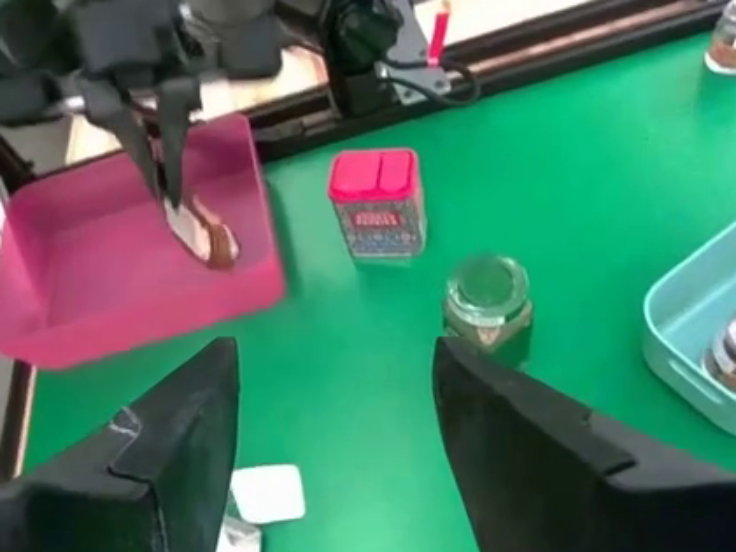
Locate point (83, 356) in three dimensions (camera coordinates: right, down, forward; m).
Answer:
(-0.249, 0.071, 0.472)

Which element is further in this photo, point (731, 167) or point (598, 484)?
point (731, 167)

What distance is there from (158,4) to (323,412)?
29.3 centimetres

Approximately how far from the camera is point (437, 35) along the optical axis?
0.60 metres

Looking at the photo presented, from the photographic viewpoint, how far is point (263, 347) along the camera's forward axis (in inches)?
18.25

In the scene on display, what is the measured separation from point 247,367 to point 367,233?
14.6cm

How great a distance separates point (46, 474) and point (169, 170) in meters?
0.34

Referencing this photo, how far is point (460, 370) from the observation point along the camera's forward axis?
96 millimetres

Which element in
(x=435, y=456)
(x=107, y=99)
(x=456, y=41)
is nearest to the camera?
(x=107, y=99)

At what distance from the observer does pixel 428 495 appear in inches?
15.09

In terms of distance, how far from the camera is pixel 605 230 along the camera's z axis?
1.555ft

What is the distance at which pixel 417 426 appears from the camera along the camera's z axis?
41.0 cm

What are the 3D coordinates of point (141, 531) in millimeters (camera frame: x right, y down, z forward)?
(-21, 23, 50)

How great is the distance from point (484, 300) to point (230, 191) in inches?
12.24

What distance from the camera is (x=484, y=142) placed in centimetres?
54.8

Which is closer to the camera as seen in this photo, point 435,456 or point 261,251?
point 435,456

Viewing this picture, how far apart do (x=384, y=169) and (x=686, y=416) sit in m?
0.26

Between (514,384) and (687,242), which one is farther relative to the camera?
(687,242)

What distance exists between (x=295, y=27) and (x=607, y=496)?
0.49 metres

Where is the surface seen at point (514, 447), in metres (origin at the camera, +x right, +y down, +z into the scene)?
(0.020, 0.023, 0.081)

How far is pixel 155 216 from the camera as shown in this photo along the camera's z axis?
550mm

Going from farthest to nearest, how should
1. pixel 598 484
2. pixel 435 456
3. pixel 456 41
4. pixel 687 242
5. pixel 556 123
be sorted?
pixel 456 41 → pixel 556 123 → pixel 687 242 → pixel 435 456 → pixel 598 484

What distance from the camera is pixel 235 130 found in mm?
529
